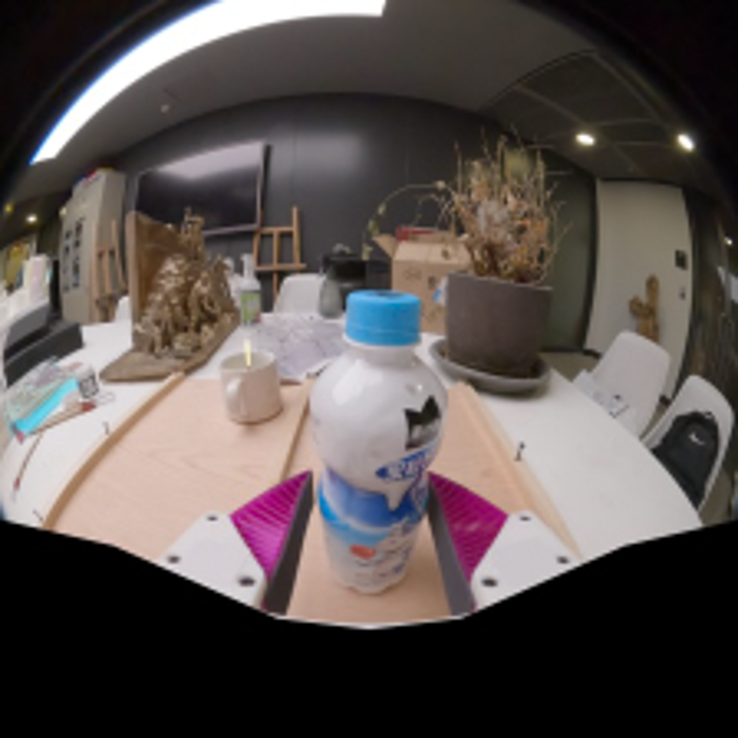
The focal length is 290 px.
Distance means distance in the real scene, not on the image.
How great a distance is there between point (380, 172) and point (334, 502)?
105.97 inches

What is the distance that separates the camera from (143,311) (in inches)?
21.27

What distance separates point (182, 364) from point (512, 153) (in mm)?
3525

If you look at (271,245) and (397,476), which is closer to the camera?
(397,476)

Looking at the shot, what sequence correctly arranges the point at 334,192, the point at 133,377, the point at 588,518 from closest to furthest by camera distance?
the point at 588,518 < the point at 133,377 < the point at 334,192

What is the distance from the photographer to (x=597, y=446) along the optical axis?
0.329 metres

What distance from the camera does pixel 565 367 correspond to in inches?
111.45

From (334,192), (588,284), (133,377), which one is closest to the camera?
(133,377)

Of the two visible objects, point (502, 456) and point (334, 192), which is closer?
point (502, 456)

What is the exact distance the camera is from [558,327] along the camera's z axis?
124.43 inches

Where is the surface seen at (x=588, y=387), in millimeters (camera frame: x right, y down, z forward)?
(1021, 92, 1061)

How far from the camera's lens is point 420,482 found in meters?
0.121

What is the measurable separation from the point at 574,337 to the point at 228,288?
4.095 meters

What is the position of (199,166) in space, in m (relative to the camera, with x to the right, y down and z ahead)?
(-1.593, -1.868, 1.776)

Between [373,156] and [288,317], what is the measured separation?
209.8cm

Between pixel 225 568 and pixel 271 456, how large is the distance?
264 mm

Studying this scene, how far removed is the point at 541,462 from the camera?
0.313 m

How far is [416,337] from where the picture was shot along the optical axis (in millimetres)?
112

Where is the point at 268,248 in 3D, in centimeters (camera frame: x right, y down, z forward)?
(-89.6, -104.1, 226.3)

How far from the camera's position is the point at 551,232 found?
2682 mm

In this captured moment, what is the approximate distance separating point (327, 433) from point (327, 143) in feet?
9.105

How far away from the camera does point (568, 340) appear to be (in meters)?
3.254
